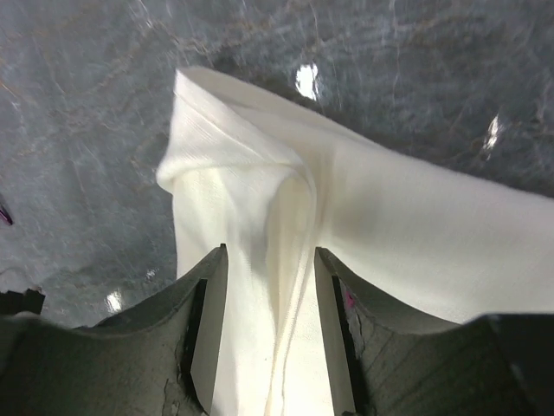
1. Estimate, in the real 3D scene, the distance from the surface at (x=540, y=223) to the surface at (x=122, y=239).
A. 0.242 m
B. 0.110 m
A
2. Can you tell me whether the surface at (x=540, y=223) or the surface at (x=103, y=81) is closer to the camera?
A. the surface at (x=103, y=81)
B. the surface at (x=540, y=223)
B
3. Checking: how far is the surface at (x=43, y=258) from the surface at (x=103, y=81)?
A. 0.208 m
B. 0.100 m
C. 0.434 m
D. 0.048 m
A
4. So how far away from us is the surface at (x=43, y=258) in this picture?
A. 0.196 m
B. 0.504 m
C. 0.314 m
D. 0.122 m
C
